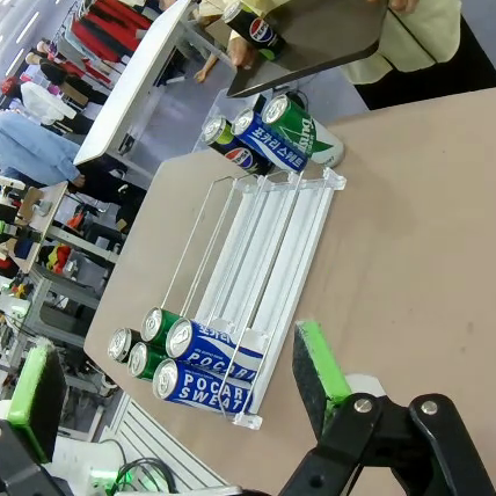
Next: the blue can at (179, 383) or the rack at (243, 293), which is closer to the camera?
blue can
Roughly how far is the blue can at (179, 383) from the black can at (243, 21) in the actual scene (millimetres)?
543
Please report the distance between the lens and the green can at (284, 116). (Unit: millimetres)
586
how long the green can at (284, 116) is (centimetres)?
14.0
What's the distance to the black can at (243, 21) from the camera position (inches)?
24.5
